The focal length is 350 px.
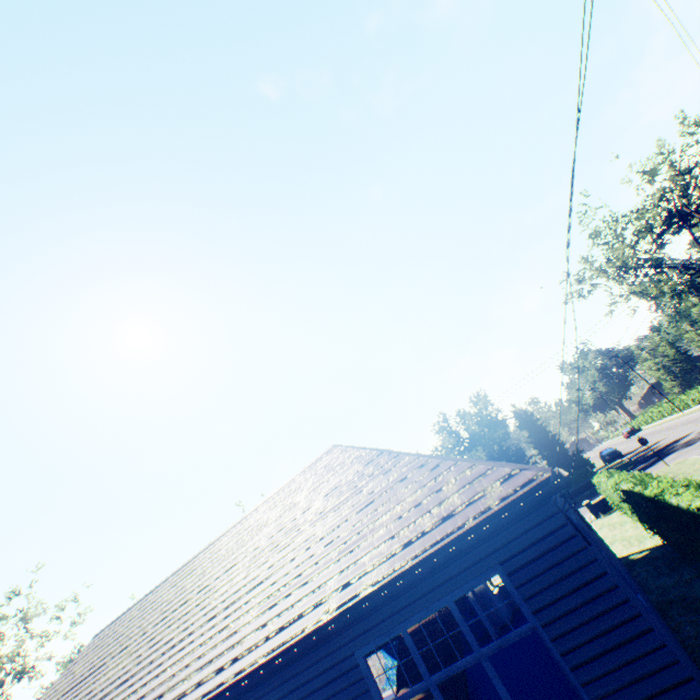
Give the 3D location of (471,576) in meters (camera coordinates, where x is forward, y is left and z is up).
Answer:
(5.33, -1.86, -3.45)

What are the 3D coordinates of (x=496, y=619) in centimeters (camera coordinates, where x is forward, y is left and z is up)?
(1309, -546, -1008)

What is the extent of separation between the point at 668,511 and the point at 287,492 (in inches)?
410

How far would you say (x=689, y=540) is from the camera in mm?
7727

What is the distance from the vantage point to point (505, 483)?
17.8 ft

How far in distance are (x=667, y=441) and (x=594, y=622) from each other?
3761 centimetres

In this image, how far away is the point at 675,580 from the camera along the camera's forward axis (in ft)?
28.7

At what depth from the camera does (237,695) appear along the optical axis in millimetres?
6207

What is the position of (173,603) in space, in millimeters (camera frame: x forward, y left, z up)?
(11961, 6037, -8653)

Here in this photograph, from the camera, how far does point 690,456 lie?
64.8ft

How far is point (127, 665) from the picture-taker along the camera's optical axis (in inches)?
417

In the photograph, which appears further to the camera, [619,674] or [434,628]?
[434,628]

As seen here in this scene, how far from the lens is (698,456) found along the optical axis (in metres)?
18.7

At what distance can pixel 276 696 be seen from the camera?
6266 millimetres

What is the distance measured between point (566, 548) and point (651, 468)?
26.8 metres

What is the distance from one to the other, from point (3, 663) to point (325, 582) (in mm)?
52154

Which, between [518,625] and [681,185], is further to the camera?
[681,185]

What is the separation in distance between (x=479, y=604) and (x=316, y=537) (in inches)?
354

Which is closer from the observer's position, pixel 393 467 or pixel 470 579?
pixel 470 579

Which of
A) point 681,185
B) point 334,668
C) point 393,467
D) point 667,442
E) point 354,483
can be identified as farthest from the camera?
point 681,185

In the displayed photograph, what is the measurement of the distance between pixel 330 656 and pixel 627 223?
4500 cm

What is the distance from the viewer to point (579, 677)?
4.47m

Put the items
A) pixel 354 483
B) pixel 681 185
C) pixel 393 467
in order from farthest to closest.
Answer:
pixel 681 185 > pixel 354 483 > pixel 393 467
